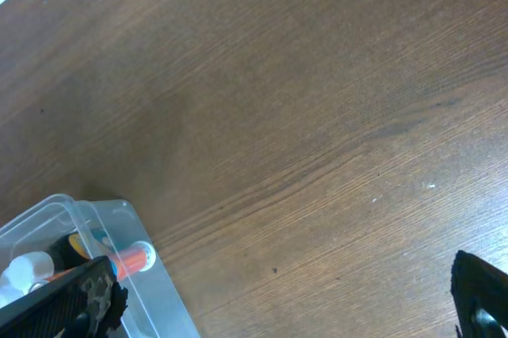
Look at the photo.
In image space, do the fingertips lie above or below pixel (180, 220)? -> below
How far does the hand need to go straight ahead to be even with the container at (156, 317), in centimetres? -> 15.7
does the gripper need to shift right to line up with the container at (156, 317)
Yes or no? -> no
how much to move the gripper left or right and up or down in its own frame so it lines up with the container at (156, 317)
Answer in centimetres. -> left by 11.6 and down by 21.2
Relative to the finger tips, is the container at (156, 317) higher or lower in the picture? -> lower
